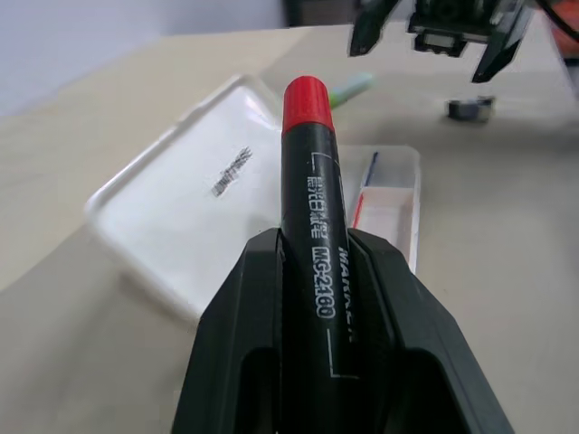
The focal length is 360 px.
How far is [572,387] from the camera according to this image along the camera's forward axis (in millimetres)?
137

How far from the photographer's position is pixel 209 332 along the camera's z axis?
0.06 metres

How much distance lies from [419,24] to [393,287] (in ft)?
0.95

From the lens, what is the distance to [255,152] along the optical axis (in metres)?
0.24

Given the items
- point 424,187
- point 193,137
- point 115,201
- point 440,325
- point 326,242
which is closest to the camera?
point 440,325

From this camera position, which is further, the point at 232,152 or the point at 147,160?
the point at 232,152

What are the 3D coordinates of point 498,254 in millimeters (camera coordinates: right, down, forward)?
(117, 20, 196)

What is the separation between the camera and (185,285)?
0.524 feet

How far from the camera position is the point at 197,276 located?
167 millimetres

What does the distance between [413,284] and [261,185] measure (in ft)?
0.56

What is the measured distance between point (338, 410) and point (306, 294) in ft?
0.07

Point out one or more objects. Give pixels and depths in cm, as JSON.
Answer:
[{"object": "red marker", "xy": [310, 235], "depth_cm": 8.4}]

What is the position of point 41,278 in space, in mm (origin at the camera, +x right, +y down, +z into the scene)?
(-174, 42, 247)

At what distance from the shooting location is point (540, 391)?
5.42 inches

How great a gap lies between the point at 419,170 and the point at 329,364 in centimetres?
22.2

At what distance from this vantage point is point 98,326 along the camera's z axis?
0.660 ft

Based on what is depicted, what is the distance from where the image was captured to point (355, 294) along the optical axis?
75 mm

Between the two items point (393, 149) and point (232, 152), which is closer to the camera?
point (232, 152)
